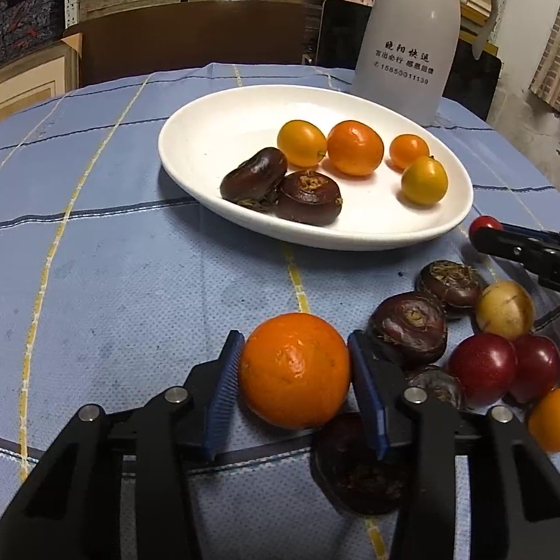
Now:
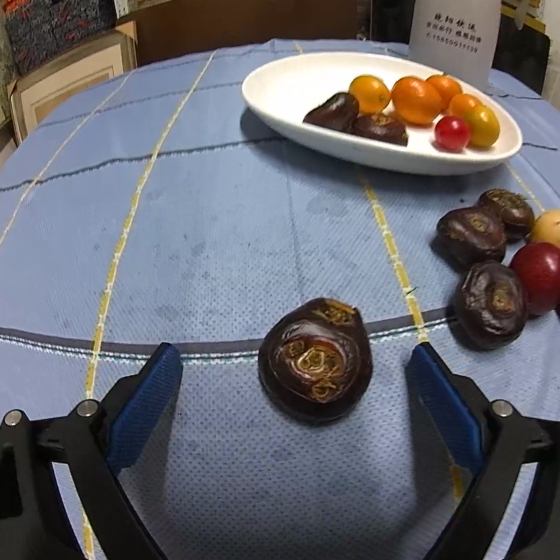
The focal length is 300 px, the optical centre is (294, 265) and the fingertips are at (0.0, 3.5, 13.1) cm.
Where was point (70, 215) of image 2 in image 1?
out of view
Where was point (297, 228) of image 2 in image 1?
[210, 327]
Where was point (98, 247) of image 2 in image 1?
[10, 334]
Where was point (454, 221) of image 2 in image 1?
[389, 319]
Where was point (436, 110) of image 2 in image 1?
[377, 159]
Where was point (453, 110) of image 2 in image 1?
[396, 156]
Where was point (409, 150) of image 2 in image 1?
[337, 232]
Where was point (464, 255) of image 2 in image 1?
[398, 359]
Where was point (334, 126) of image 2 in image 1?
[254, 194]
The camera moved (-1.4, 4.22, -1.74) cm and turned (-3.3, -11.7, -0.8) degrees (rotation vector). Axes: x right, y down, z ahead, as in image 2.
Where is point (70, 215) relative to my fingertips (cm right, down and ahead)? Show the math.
In image 1: out of view, so can't triangulate
Depth ≈ 18.3 cm
Right of the camera ≈ -17.5 cm
Down from the camera ≈ -3.9 cm
From the fingertips = (right, down, depth) - fingertips = (-17.5, -3.9, 18.3) - (0.0, 3.5, 13.1) = (-17.5, -7.4, 5.2) cm
Would the fingertips close on that exact spot? no
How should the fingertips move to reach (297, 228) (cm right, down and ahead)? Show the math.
In image 1: (210, 327)
Lens distortion: small
Corrected for the turn = (210, 327) rotated by (3.3, 11.7, 0.8) degrees = (273, 307)
Shift in y = 307 - 228 = 79 px
Pixels from centre = 307 - 265 = 42 px
Depth = (focal length · move down - pixels from centre · move ahead) / shift = (300 · 4.22 - 42 · (-1.74)) / 79 = (1266 - (-73.08)) / 79 = 1339.08 / 79 = 17.0 cm
Right of the camera = (x - centre x) · depth / focal length = (297 - 294) · 17.0 / 300 = 0.2 cm
Down from the camera = (y - centre y) · depth / focal length = (228 - 265) · 17.0 / 300 = -2.1 cm
From the fingertips = (right, down, depth) - fingertips = (0.2, -2.1, 17.0) - (0.0, 3.5, 13.1) = (0.2, -5.6, 3.9) cm
Would the fingertips close on that exact spot? no
